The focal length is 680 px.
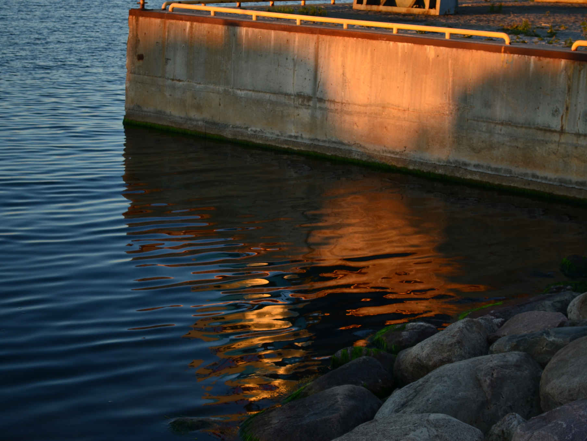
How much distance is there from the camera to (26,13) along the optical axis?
127ft

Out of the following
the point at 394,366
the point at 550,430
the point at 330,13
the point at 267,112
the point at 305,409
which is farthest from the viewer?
the point at 330,13

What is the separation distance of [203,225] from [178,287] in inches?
98.1

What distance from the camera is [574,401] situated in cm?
446

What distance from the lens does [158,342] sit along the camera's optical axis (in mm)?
6920

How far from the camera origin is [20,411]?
5617 millimetres

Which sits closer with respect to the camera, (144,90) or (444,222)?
(444,222)

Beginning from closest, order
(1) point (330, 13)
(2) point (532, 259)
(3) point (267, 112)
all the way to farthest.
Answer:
(2) point (532, 259) < (3) point (267, 112) < (1) point (330, 13)

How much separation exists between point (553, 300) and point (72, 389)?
5.08 metres

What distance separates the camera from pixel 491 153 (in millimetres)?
12949

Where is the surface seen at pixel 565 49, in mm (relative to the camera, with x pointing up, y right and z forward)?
(3186, 5083, 12772)

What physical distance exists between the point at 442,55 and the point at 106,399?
9.89 metres

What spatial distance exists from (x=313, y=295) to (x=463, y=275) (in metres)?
2.25

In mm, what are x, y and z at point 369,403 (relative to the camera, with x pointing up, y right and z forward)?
(-1437, 597, 5360)

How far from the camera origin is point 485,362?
5409 mm

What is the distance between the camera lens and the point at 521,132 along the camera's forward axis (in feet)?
41.2

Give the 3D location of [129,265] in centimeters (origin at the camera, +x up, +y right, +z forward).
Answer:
(-60, -217, 893)

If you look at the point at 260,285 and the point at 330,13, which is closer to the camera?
the point at 260,285

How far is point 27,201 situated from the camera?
11307 millimetres

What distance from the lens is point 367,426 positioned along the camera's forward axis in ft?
15.3

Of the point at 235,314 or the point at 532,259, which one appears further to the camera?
the point at 532,259

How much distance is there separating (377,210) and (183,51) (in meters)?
7.36

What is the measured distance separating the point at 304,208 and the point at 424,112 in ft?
11.6
